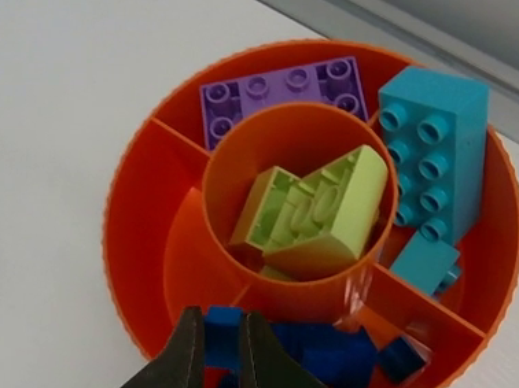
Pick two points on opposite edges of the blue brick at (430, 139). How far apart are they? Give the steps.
Physical span ≈ 6.2 cm
Opposite edges: (423, 234), (436, 73)
Span in the image = √((436 - 423)² + (234 - 73)²) = 162 px
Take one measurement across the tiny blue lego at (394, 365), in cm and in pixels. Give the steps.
Physical span ≈ 1.7 cm
Opposite edges: (385, 375), (413, 347)
Span in the image = √((413 - 385)² + (375 - 347)²) = 40 px
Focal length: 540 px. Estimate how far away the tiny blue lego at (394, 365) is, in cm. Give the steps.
Depth = focal length · physical span / span in the image = 540 · 1.7 / 40 = 22.9 cm
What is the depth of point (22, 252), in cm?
31.3
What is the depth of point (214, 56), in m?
0.330
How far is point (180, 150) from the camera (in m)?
0.222
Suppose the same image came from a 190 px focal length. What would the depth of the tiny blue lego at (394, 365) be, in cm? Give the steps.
Depth = focal length · physical span / span in the image = 190 · 1.7 / 40 = 8.1 cm
